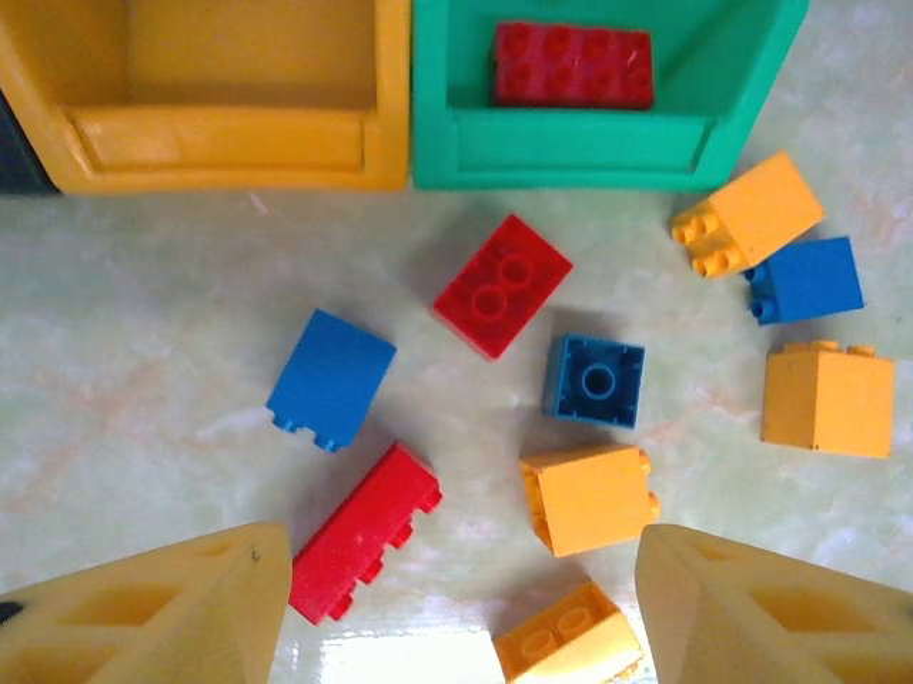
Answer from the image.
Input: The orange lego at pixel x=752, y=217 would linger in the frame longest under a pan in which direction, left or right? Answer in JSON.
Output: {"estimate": "right"}
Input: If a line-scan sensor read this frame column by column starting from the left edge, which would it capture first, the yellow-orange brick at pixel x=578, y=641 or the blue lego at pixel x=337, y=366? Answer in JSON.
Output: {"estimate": "the blue lego"}
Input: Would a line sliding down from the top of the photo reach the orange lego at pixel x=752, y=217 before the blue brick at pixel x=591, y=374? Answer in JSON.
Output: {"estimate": "yes"}
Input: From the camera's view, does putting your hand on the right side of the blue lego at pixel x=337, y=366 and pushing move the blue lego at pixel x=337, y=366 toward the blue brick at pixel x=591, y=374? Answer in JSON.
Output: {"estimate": "no"}
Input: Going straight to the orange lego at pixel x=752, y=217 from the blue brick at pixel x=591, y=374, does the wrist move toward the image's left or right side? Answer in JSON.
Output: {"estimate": "right"}
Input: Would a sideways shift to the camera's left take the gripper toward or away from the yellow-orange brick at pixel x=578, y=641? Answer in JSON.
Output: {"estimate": "away from"}
